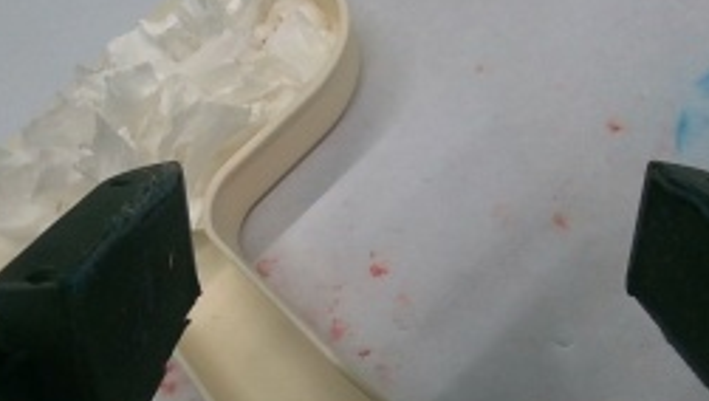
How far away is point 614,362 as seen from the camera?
0.125 m

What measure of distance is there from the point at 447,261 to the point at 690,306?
0.067 m

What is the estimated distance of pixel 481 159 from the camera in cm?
16.0

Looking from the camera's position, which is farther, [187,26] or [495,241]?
[187,26]

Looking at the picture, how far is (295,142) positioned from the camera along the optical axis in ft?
0.561

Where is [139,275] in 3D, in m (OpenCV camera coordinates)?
(-0.030, 0.011, 0.087)

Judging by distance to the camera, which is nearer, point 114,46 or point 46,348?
point 46,348

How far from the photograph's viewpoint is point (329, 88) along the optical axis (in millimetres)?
171

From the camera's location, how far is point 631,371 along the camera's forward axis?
123 mm

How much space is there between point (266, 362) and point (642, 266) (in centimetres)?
9.2

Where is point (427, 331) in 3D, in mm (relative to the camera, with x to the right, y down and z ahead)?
(17, 31, 141)

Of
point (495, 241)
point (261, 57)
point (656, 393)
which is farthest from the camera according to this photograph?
point (261, 57)

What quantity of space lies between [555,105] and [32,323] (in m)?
0.133

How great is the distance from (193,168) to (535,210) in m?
0.089

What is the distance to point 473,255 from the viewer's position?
0.148 metres

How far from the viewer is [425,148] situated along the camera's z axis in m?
0.168

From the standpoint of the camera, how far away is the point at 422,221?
0.157 meters

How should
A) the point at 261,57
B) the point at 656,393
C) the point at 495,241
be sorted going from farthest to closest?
the point at 261,57, the point at 495,241, the point at 656,393

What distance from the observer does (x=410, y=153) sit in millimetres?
168

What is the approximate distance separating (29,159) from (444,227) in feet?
0.380

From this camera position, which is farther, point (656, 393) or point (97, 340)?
point (656, 393)

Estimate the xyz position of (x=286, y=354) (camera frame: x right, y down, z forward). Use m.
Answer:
(-0.017, 0.038, 0.150)
